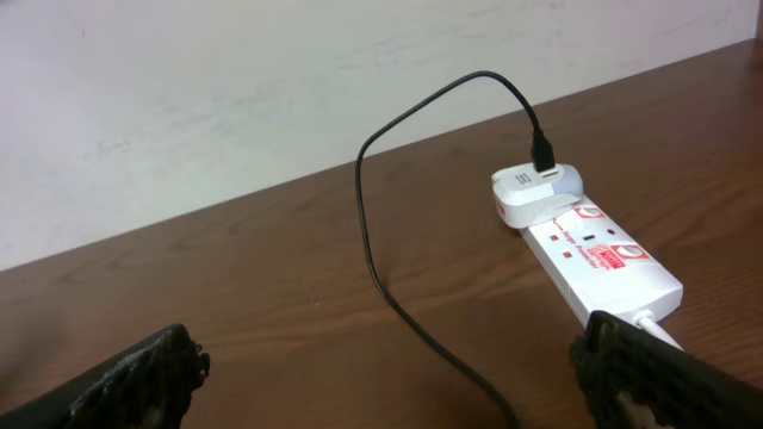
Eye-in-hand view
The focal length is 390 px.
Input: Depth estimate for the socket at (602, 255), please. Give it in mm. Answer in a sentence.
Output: I'd say 276 mm.
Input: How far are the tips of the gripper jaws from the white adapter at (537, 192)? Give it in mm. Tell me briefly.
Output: 263 mm away.
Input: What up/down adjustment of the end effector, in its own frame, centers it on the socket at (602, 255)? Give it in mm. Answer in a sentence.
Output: For the arm to point straight at the socket at (602, 255), its up/down shift in the end effector's frame is 72 mm down.
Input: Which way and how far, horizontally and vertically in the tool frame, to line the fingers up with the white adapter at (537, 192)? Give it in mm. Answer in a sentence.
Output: It's 129 mm to the right and 45 mm down.
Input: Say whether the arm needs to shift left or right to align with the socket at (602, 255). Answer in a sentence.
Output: It's right for the socket at (602, 255).
